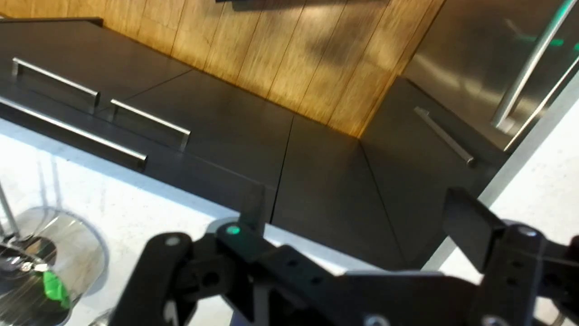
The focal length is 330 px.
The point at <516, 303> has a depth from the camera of 8 cm.
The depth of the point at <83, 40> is 106 cm.
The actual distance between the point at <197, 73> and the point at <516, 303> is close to 132 cm.
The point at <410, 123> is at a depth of 92 cm.
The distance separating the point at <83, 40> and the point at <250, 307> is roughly 124 cm.
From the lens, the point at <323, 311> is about 7 cm away.
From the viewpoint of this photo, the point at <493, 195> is 48 cm away.
